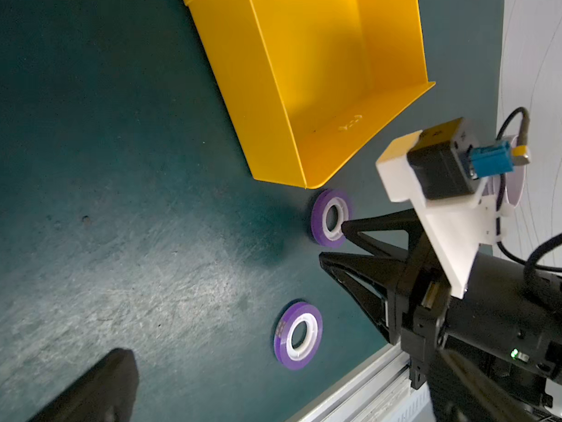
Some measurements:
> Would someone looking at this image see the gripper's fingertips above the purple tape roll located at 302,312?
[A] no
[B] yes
A
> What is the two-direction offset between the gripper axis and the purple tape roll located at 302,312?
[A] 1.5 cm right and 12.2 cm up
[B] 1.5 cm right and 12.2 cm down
B
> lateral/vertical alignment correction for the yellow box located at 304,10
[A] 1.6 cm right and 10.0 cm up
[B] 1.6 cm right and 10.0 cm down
A
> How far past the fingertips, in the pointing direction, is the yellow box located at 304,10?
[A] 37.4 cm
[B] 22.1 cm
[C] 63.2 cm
B
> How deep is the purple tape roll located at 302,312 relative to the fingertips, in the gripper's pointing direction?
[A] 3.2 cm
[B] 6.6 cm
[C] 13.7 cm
C
